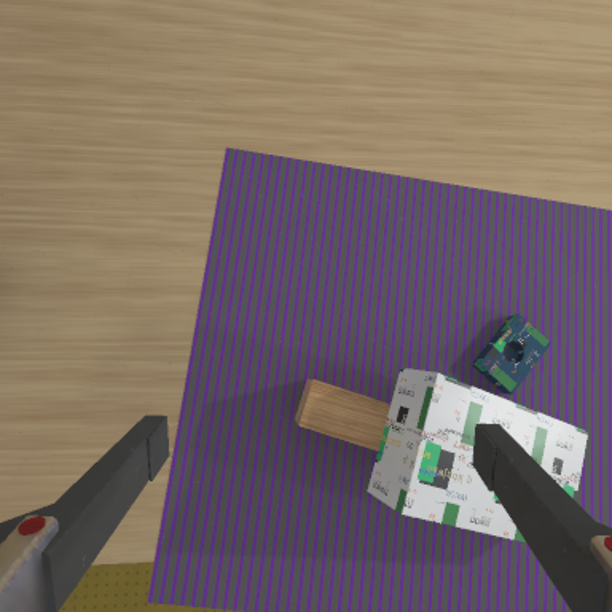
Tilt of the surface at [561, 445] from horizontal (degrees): 19°
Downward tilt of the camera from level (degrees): 79°
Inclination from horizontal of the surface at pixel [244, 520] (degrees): 0°
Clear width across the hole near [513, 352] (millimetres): 22 millimeters
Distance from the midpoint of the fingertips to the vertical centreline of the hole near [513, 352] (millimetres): 233 millimeters
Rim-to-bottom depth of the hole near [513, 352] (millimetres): 10 millimeters
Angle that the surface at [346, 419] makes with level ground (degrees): 0°
